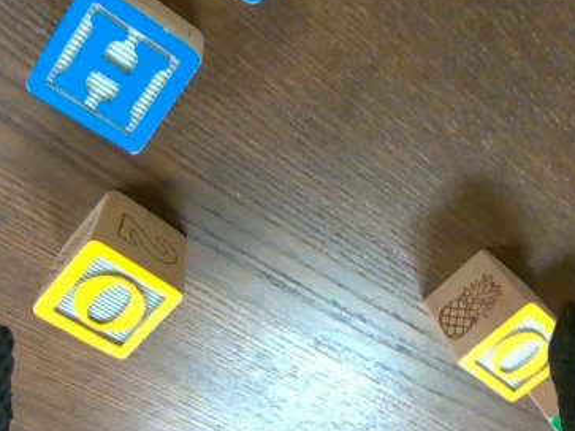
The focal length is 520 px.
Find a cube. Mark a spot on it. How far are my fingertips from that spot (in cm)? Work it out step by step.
Where the fingertips would meet: pixel (259, 345), depth ≈ 9.5 cm
Cube: pixel (111, 293), depth ≈ 13.9 cm
Forward = object depth - fingertip depth = 13.9 - 9.5 = 4.4 cm
Right of the fingertips ≈ -4.1 cm
Down from the fingertips ≈ 0.2 cm
Total distance = √(forward² + right² + down²) = √(4.4² + (-4.1)² + 0.2²) = 6.0 cm
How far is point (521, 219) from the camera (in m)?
0.178
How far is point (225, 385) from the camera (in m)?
0.196
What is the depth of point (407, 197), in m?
0.171
